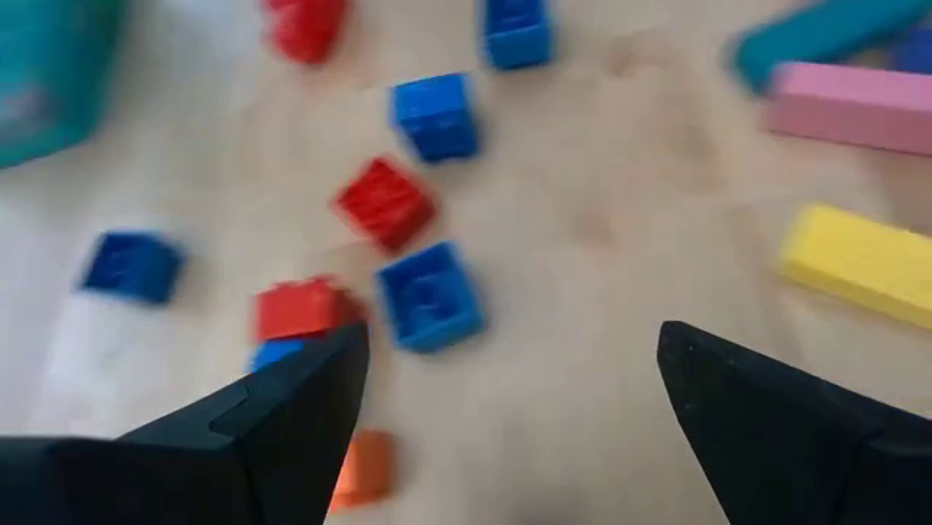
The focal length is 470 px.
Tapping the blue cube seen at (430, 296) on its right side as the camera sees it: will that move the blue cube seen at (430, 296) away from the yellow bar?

yes

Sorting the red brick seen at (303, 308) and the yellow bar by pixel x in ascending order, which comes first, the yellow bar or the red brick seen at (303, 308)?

the red brick

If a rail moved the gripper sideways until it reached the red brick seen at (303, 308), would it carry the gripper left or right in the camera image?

left

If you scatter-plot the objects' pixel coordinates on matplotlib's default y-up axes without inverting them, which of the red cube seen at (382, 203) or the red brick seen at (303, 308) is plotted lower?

the red cube

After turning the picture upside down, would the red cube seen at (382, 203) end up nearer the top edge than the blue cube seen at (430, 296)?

no

